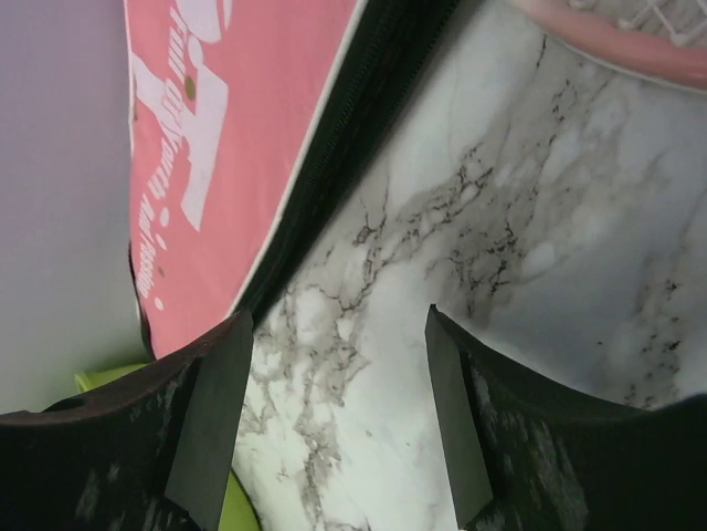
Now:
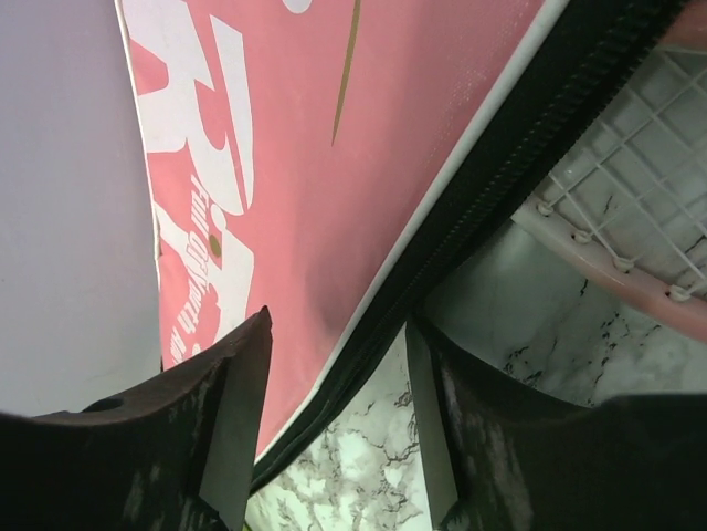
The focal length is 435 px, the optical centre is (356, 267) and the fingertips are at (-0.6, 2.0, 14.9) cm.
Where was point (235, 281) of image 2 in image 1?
[208, 126]
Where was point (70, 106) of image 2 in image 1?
out of view
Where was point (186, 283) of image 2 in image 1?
[159, 145]
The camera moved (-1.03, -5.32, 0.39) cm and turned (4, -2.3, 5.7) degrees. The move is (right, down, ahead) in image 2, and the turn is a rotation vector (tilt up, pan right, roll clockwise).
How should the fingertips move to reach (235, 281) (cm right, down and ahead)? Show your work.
In image 1: (208, 126)
Lens distortion: small
Without the rotation = (208, 126) rotated by (-4, 2.3, -5.7) degrees = (218, 174)
Disparity in y = 174 - 281 = -107 px
Pixels from centre = 174 - 267 = -93 px
Depth = (focal length * move down - pixels from centre * move ahead) / disparity = (435 * (-5.32) - (-93) * 0.39) / (-107) = (-2314.2 - (-36.27)) / (-107) = -2277.93 / (-107) = 21.3 cm
Right of the camera = (x - centre x) * depth / focal length = (235 - 356) * 21.3 / 435 = -5.9 cm
Down from the camera = (y - centre y) * depth / focal length = (281 - 267) * 21.3 / 435 = 0.7 cm
From the fingertips = (right, down, depth) - fingertips = (-5.9, 0.7, 21.3) - (-0.6, 2.0, 14.9) = (-5.3, -1.3, 6.4) cm
If I closed now, would that point be between the fingertips? no
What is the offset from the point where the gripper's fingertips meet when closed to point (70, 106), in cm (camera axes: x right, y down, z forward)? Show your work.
In image 1: out of view, so can't triangulate
Estimated depth: about 21.6 cm
Right of the camera: about -14.4 cm
Down from the camera: about -8.1 cm
From the fingertips = (right, down, depth) - fingertips = (-14.4, -8.1, 21.6) - (-0.6, 2.0, 14.9) = (-13.8, -10.1, 6.7) cm
If I closed now, would that point be between the fingertips? no
